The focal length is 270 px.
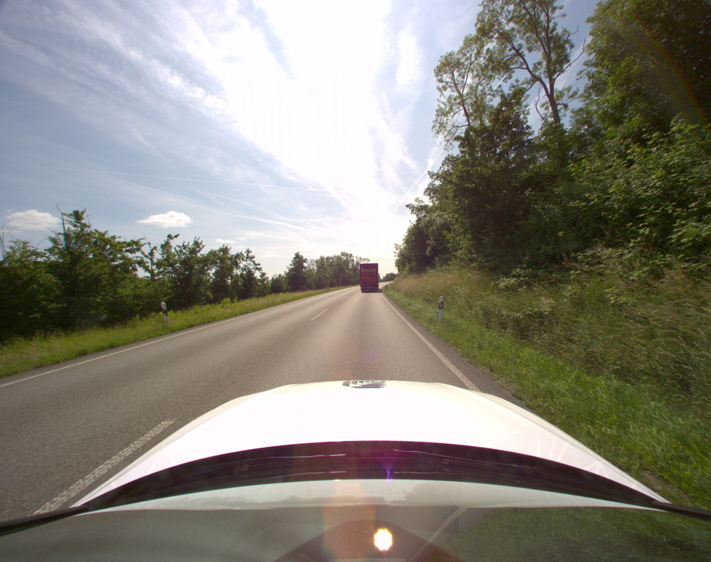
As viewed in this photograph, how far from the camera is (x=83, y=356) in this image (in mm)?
6149

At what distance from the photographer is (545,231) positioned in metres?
10.3

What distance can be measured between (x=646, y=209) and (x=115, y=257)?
95.6 feet

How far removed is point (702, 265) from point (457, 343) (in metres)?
4.77

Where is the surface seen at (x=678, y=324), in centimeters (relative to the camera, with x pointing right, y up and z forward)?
(474, -67, 397)

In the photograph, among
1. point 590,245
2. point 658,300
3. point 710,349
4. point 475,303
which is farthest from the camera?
point 475,303

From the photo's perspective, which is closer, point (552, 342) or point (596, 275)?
point (552, 342)

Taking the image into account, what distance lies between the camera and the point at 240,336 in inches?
310

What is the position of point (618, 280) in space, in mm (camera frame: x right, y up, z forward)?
(5517, -11, 5692)

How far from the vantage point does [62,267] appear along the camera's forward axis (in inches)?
650

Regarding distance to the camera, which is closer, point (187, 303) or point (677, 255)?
point (677, 255)

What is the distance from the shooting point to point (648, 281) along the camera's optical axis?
5387mm

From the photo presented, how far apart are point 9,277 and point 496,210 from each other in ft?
84.9

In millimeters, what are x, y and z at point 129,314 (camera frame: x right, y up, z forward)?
(-18807, -2794, 21633)

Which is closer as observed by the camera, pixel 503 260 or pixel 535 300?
pixel 535 300

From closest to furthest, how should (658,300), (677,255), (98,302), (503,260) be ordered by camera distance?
(658,300) < (677,255) < (503,260) < (98,302)

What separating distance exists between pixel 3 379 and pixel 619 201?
14058 millimetres

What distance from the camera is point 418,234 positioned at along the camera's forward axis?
31.4 m

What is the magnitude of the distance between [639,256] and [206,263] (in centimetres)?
3652

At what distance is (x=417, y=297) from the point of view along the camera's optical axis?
2095cm

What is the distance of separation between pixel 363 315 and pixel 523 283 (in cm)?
636

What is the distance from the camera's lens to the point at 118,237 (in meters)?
23.3

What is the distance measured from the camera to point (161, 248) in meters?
28.6
